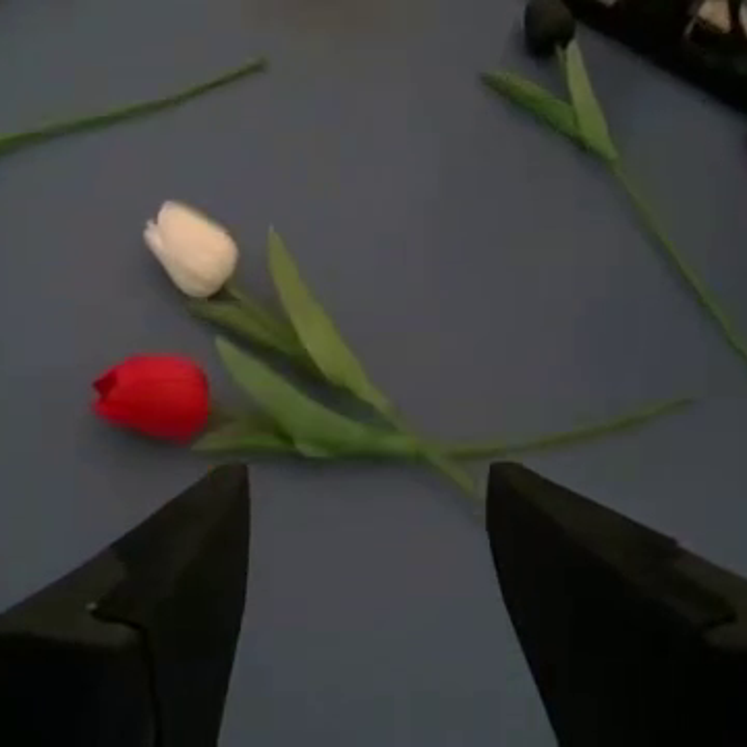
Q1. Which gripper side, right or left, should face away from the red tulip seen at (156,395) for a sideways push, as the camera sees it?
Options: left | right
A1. right

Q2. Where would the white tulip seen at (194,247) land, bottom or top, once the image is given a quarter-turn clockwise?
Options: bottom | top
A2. top

